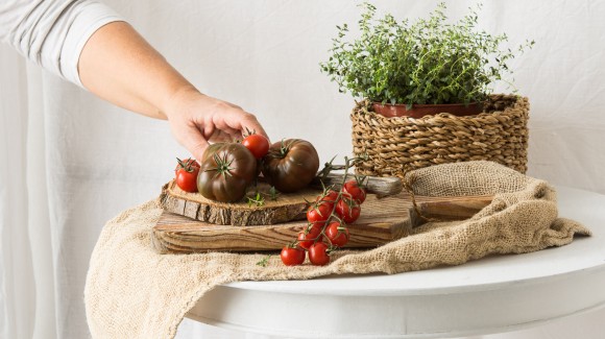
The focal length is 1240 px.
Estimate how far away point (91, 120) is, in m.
2.287
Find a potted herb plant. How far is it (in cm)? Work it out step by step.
Location: (433, 87)
Edge pixels: (329, 57), (527, 128)
Apparent span = sqrt((527 - 329)**2 + (128 - 57)**2) = 210 px
Physical span ~ 29.6 cm
Depth = focal length * physical span / apparent span = 1240 * 29.6 / 210 = 174.8 cm
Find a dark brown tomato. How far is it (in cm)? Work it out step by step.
Location: (226, 172)
Edge pixels: (207, 197), (245, 147)
Apparent span = sqrt((245 - 207)**2 + (197 - 147)**2) = 63 px
Physical span ~ 7.6 cm
Depth = focal length * physical span / apparent span = 1240 * 7.6 / 63 = 149.6 cm
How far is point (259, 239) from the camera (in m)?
1.466
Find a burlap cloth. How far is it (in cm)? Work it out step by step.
Location: (185, 279)
Edge pixels: (85, 295), (556, 208)
Apparent span = sqrt((556 - 85)**2 + (295 - 208)**2) = 479 px
Physical span ~ 56.2 cm
Depth = focal length * physical span / apparent span = 1240 * 56.2 / 479 = 145.5 cm
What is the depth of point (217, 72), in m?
2.200
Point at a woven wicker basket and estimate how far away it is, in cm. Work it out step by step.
Location: (442, 138)
Edge pixels: (353, 144), (526, 131)
Apparent span = sqrt((526 - 353)**2 + (144 - 131)**2) = 173 px
Physical span ~ 24.0 cm
Depth = focal length * physical span / apparent span = 1240 * 24.0 / 173 = 172.0 cm
